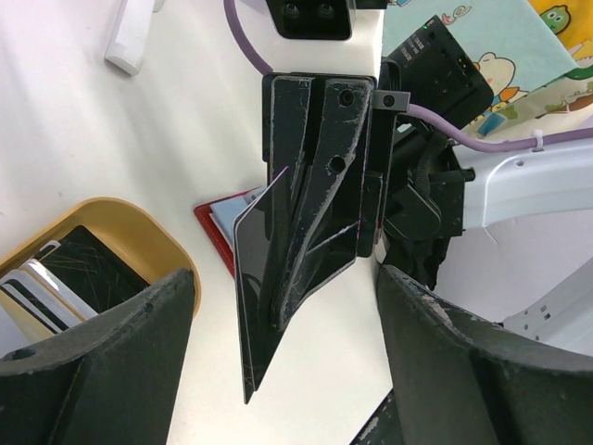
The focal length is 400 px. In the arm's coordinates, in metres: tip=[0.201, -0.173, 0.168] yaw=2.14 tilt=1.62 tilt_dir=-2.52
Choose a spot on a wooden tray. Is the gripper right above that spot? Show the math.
Wooden tray: pixel (126, 229)
Going straight down, the gripper lands at: (85, 394)
Offset right in the image ≈ -0.017 m (as if seen from straight overhead; perspective puts the point's pixel right of the landing spot)
Offset up in the image ≈ 0.106 m
Image right, in the arm's axes = (cos(yaw), sin(yaw)) = (cos(2.14), sin(2.14)) = (-0.539, 0.842)
Image up, in the arm's axes = (-sin(yaw), cos(yaw)) = (-0.842, -0.539)
Move = offset right × image right + offset up × image up = -0.017 × (-0.539, 0.842) + 0.106 × (-0.842, -0.539) = (-0.080, -0.071) m
Goal = tip + move = (0.201, -0.173) + (-0.080, -0.071) = (0.121, -0.244) m
Length of the move = √((-0.080)² + (-0.071)²) = 0.107 m
Lined up (within 0.02 m)? 0.107 ≥ 0.02, so no
